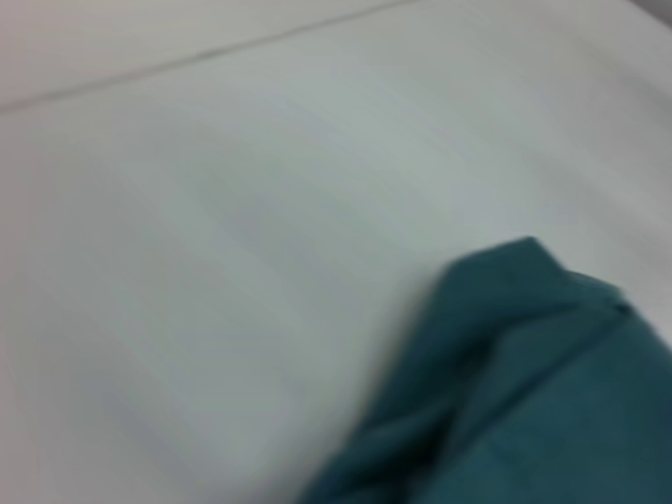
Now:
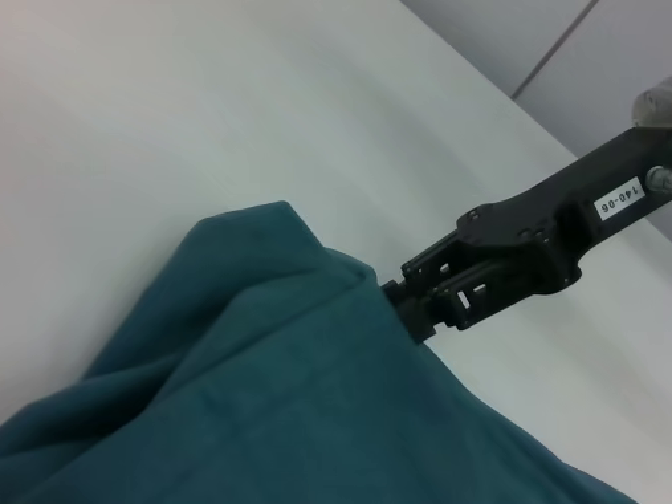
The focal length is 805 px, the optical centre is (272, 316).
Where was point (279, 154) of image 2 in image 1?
[495, 176]
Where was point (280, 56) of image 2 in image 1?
[483, 72]
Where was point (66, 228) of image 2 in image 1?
[316, 278]
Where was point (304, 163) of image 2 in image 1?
[521, 182]
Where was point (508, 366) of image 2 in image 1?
out of view
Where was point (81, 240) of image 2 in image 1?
[330, 288]
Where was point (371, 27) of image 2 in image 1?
[570, 22]
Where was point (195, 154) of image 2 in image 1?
[417, 188]
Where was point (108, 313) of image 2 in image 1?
[362, 355]
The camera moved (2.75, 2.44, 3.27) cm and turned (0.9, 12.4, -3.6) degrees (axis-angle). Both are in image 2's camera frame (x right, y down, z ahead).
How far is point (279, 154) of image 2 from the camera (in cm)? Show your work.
In image 1: (495, 176)
Lens distortion: small
With the camera's turn undone = (495, 176) rotated by (-0.9, -12.4, 3.6) degrees = (323, 202)
Shift in y = 202 − 154 = 48 px
Pixels from centre = 202 − 316 = -114 px
Depth = (focal length × move down − pixels from centre × move ahead) / shift = (805 × 2.44 − (-114) × 3.27) / 48 = (1964.2 − (-372.78)) / 48 = 2336.98 / 48 = 48.7 cm
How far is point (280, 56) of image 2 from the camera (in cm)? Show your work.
In image 1: (483, 72)
Lens distortion: small
With the camera's turn undone = (483, 72) rotated by (-0.9, -12.4, 3.6) degrees = (318, 102)
Shift in y = 102 − 56 = 46 px
Pixels from centre = 102 − 316 = -214 px
Depth = (focal length × move down − pixels from centre × move ahead) / shift = (805 × 2.44 − (-214) × 3.27) / 46 = (1964.2 − (-699.78)) / 46 = 2663.98 / 46 = 57.9 cm
